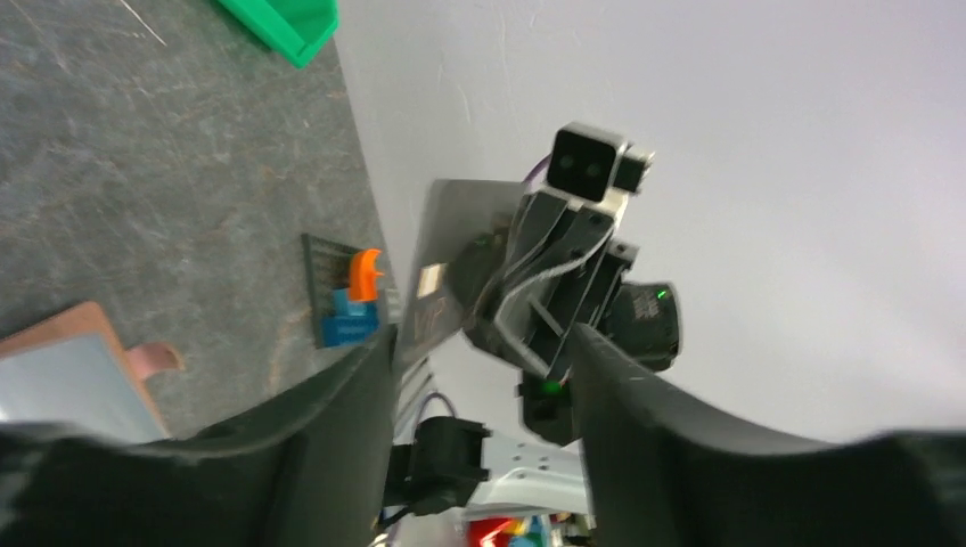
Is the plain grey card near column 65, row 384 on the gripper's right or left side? left
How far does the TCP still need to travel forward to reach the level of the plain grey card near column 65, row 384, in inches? 1.8 inches
